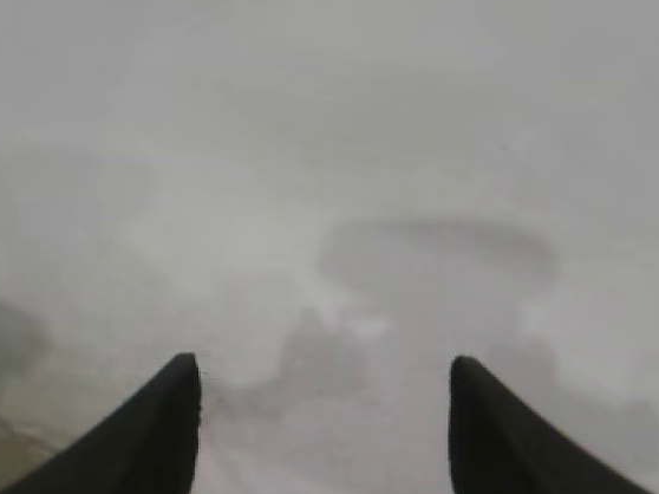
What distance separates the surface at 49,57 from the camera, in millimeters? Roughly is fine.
292 mm.
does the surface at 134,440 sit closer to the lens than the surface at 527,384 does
Yes.
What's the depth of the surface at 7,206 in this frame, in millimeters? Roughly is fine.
286 mm.
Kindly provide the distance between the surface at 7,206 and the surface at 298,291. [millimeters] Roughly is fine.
147 mm.
